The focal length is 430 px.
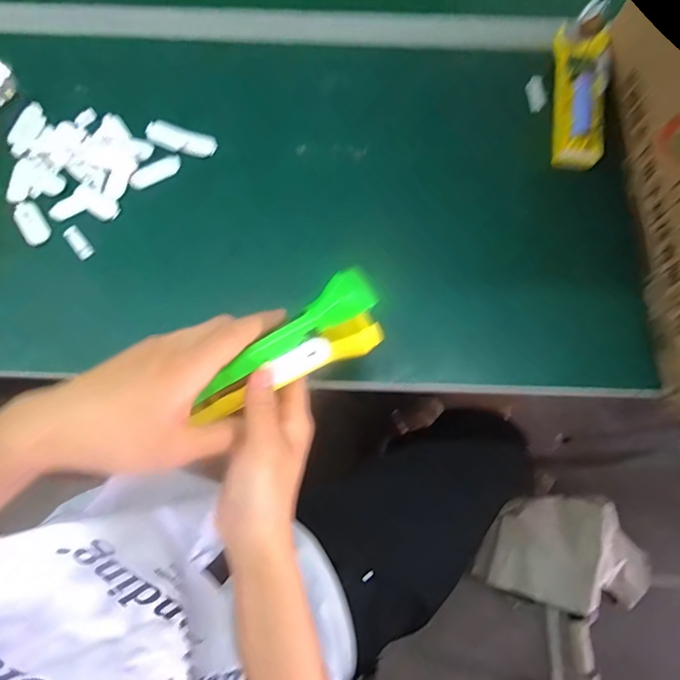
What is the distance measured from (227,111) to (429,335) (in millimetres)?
326

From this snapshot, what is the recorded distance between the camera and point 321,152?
455 millimetres

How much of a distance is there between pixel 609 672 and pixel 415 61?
142.4 cm

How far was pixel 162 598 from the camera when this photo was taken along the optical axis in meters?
0.286

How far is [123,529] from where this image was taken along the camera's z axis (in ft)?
1.044

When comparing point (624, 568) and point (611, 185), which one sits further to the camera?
point (624, 568)

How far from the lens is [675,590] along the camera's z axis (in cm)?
104.3

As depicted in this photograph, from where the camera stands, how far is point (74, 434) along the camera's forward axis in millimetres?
239

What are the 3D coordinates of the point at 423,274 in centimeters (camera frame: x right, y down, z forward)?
(9.4, -7.4, 47.8)

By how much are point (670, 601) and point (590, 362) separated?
1.042 meters

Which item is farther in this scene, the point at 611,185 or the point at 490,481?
the point at 490,481

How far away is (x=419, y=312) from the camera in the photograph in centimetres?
48.2

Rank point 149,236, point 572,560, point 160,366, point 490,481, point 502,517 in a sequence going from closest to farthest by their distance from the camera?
point 160,366
point 149,236
point 490,481
point 572,560
point 502,517

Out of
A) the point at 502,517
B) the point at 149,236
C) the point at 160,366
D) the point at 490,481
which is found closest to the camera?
the point at 160,366

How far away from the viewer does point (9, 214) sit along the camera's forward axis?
16.86 inches

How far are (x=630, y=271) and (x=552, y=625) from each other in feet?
2.812

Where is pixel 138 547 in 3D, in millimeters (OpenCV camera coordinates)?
(-147, 151, 311)

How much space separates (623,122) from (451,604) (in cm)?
102.5

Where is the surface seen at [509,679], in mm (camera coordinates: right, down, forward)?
(387, 778, 978)

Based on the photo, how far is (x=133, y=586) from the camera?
284 mm

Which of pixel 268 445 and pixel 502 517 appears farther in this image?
pixel 502 517

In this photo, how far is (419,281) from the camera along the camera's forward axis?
0.480 m

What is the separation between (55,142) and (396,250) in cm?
37.7
